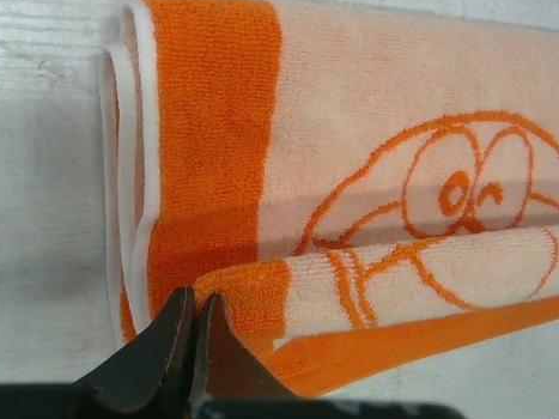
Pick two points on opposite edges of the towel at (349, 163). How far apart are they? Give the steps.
Actual span ≈ 18.6 cm
Opposite edges: (349, 7), (349, 381)
Apparent span = 381 - 7 = 374 px
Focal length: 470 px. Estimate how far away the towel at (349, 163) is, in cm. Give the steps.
Depth = focal length * actual span / apparent span = 470 * 18.6 / 374 = 23.4 cm
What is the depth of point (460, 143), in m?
0.231
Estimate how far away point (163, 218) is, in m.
0.175
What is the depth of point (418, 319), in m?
0.190
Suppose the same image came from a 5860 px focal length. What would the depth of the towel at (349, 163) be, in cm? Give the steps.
Depth = focal length * actual span / apparent span = 5860 * 18.6 / 374 = 291.4 cm
